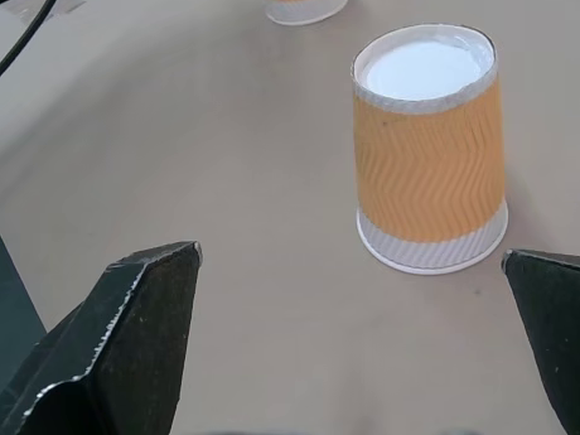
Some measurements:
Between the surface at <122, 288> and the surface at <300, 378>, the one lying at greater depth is the surface at <300, 378>.
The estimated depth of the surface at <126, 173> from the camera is 0.316 m.
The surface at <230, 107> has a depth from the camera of 0.341 m.
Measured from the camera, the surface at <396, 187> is 0.199 m away.
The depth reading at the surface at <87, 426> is 0.060 m.
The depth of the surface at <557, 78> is 0.282 m.
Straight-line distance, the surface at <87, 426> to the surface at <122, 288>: 0.019 m.
